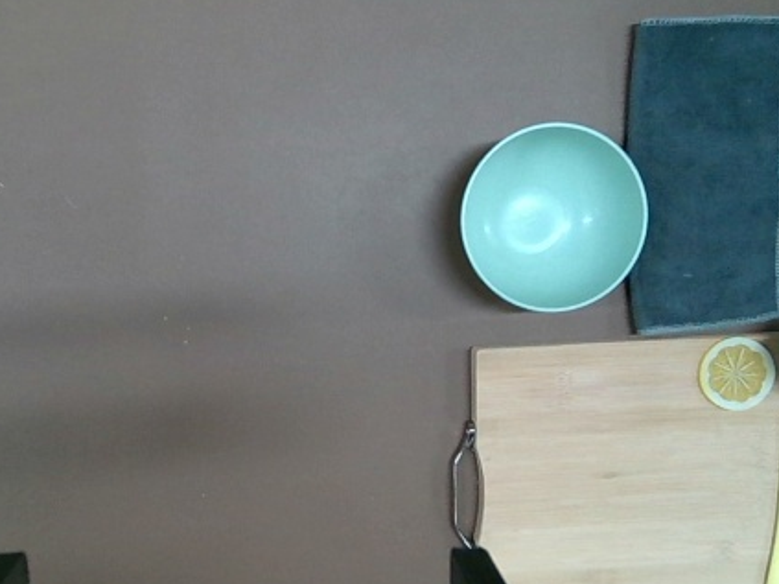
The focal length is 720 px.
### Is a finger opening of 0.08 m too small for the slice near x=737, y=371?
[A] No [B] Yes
[A] No

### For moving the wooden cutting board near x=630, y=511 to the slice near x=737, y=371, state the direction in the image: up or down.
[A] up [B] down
[A] up

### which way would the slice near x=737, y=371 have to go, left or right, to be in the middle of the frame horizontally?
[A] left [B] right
[A] left

